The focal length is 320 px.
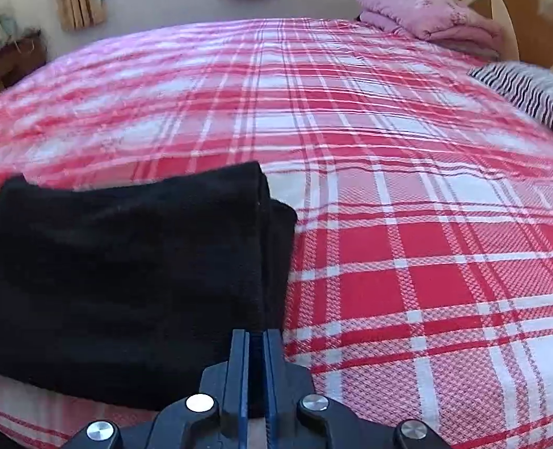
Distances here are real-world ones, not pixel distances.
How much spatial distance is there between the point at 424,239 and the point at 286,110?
27.7 cm

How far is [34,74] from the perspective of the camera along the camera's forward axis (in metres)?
0.917

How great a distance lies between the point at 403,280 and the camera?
160mm

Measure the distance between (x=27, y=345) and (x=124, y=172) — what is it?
210mm

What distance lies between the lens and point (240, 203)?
0.556 feet

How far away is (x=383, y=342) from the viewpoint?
0.429 ft

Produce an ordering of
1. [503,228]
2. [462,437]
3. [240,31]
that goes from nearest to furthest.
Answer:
[462,437] < [503,228] < [240,31]

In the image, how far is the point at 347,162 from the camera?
26.5 cm

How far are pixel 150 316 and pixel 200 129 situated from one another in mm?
280

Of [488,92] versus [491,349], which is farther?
[488,92]

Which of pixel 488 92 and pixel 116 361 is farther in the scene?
pixel 488 92

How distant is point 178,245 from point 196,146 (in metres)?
0.200

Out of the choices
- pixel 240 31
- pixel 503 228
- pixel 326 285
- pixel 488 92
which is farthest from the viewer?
pixel 240 31

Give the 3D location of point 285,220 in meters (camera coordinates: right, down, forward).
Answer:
(0.005, -0.002, 0.198)

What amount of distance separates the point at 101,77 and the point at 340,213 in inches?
28.04

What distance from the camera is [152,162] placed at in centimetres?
30.7

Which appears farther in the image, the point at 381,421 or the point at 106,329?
the point at 106,329

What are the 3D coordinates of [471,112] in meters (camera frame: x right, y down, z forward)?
(0.325, -0.191, 0.441)

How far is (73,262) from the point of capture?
0.156 metres

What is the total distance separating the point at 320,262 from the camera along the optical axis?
0.600 feet

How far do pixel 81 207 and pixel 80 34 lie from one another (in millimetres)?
2655

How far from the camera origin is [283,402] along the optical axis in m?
0.074

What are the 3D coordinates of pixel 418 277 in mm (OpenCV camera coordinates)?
(76, 27, 160)
